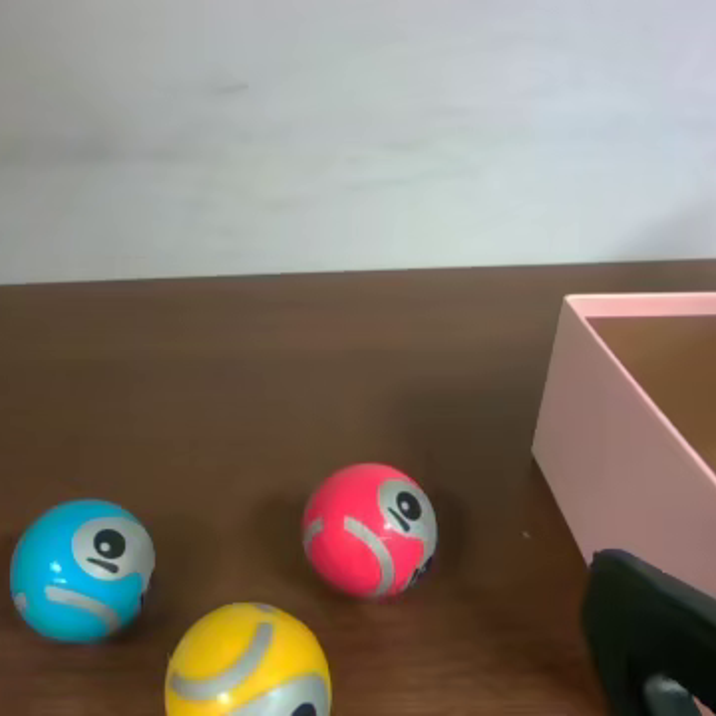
Which direction in the camera image, left or right, would you advise sending the gripper so it ends up nearer the blue ball at 84,559?
Options: left | right
Answer:
left
To check whether a tray fits between them, you run a ruler from the yellow ball at 247,669 toward the blue ball at 84,559. Which way in the picture does it point, left or right?
Options: left | right
Answer:
left
